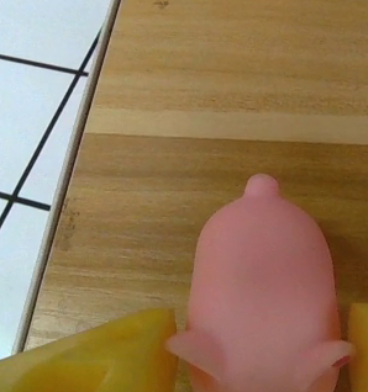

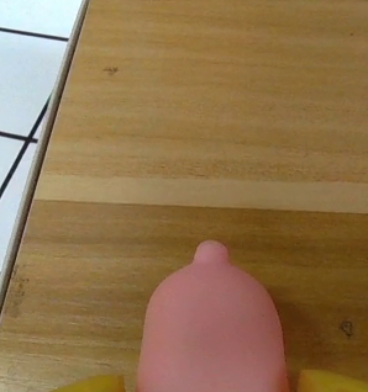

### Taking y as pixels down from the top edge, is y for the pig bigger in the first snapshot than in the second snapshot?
no

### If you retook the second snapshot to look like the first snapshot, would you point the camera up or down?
down

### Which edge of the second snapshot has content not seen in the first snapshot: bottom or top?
top

